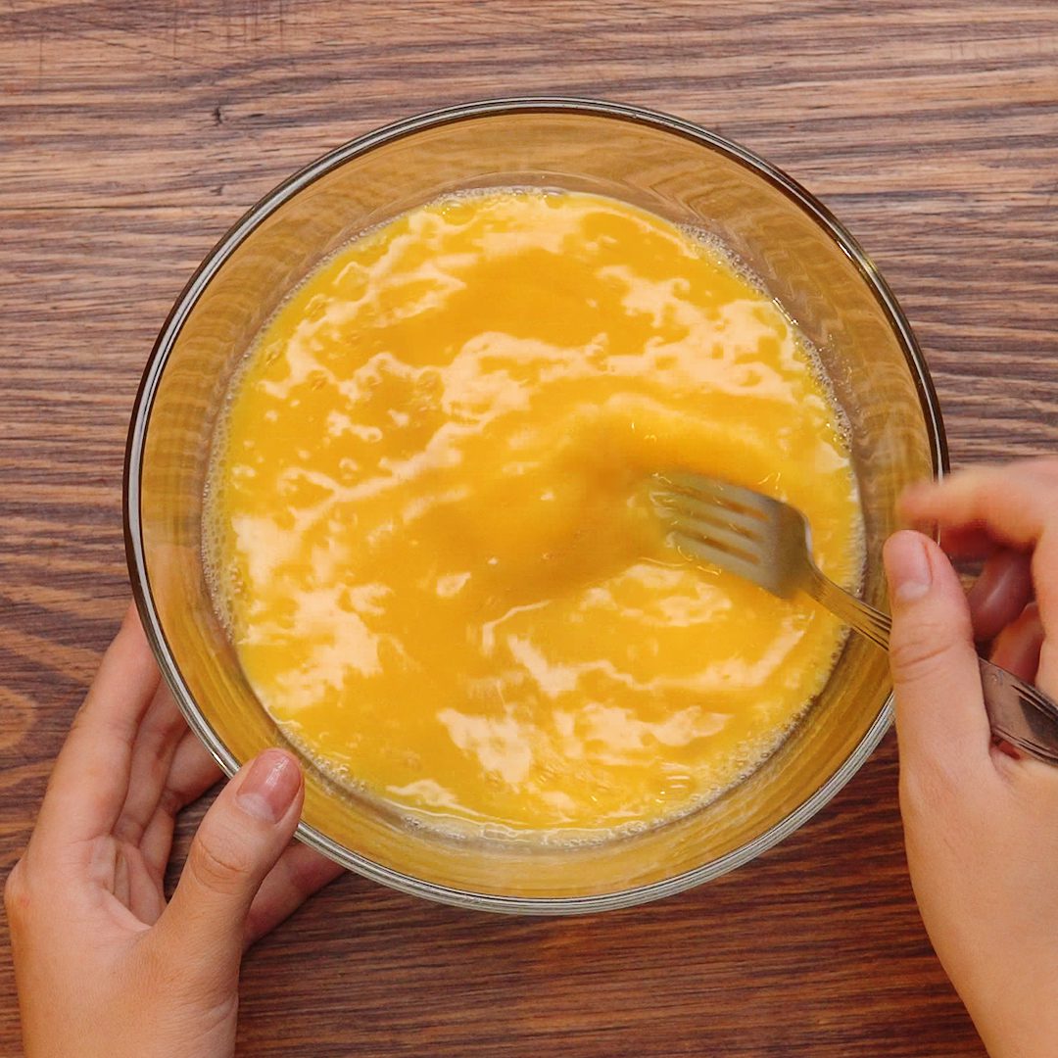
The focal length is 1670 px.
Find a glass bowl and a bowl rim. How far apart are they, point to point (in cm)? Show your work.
Glass bowl: at (563, 162), depth: about 45.4 cm
Bowl rim: at (275, 204), depth: about 42.0 cm
Difference in the image plane: about 7.5 cm
Depth difference = 45.4 - 42.0 = 3.4 cm
Straight-line distance = sqrt(difference in the image plane^2 + depth difference^2) = sqrt(7.5^2 + 3.4^2) = 8.2 cm
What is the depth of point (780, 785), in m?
0.44
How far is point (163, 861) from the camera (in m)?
0.46
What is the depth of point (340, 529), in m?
0.44
